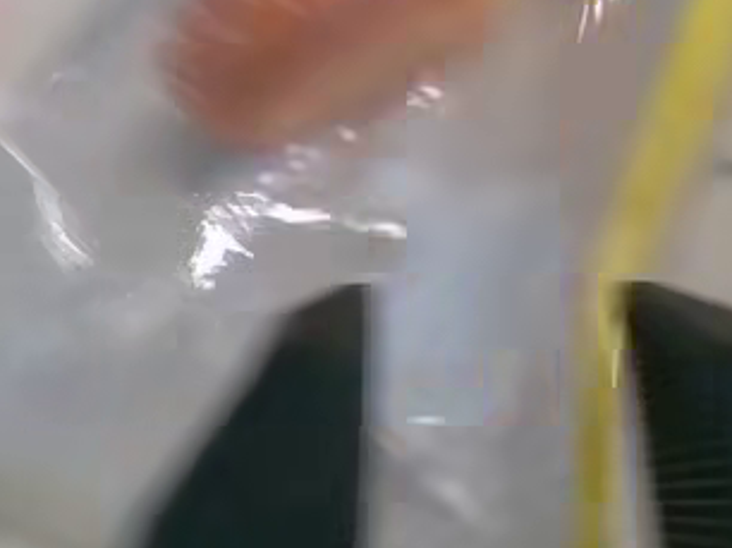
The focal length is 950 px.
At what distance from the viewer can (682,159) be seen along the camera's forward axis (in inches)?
6.14

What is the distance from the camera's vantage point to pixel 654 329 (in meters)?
0.087

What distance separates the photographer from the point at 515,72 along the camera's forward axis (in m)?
0.193

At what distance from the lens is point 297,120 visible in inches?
7.98

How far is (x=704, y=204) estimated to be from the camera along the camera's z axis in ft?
0.483

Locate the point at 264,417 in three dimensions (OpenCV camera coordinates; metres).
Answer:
(-0.008, 0.011, 0.074)

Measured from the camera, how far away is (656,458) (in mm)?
85

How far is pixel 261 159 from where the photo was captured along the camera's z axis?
0.675 ft

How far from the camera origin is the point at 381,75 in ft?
0.661

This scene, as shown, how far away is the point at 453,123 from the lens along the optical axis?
0.190m
